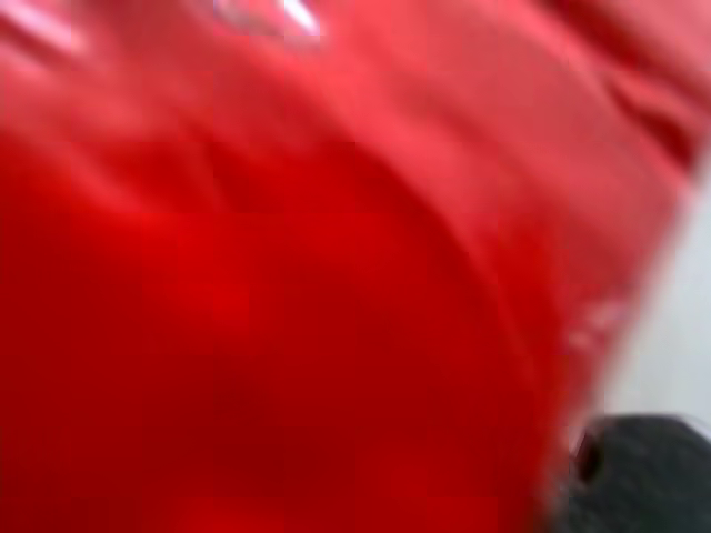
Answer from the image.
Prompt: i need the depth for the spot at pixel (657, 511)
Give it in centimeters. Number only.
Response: 6.9

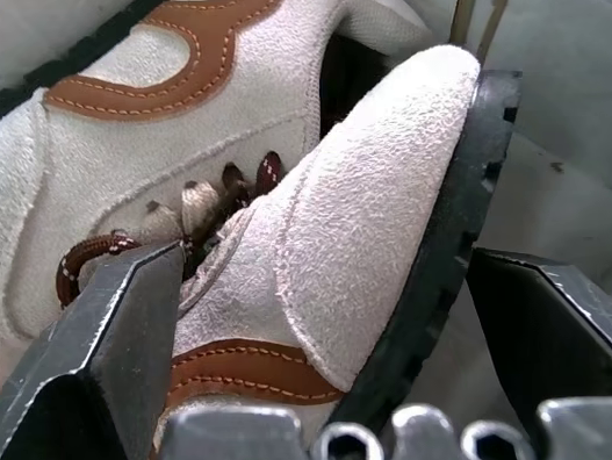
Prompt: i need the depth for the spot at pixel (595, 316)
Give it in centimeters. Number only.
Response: 6.9

